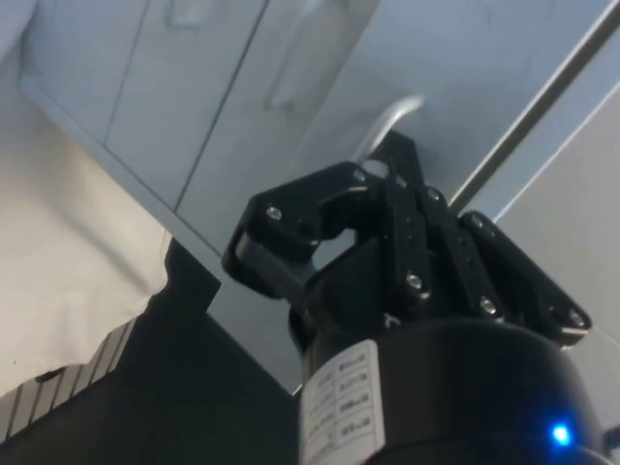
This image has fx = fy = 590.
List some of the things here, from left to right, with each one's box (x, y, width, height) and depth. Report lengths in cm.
- white cloth: [0, 49, 170, 346]; 72.2 cm
- white cabinet: [31, 0, 115, 142]; 41.3 cm
- white cabinet: [106, 0, 160, 208]; 36.4 cm
- white cabinet: [177, 0, 199, 253]; 31.8 cm
- white cabinet: [289, 0, 320, 199]; 24.7 cm

